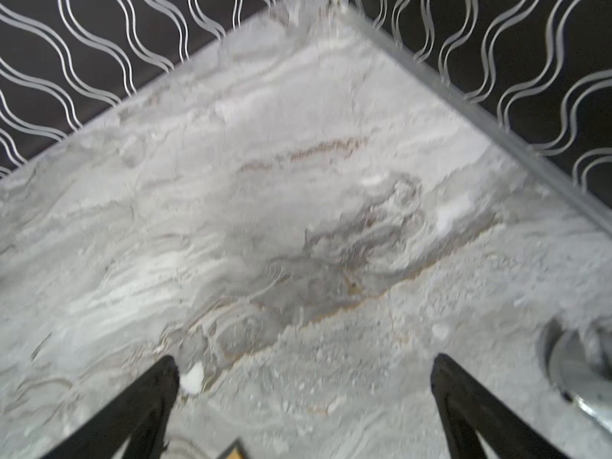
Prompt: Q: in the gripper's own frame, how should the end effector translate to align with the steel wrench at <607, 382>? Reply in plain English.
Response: In the plane normal to the approach direction, the tool must move to align with the steel wrench at <607, 382> by 6.6 inches to the right and 2.0 inches down.

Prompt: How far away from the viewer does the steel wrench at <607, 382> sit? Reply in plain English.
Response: From the look of it, the steel wrench at <607, 382> is 5.7 inches from the camera.

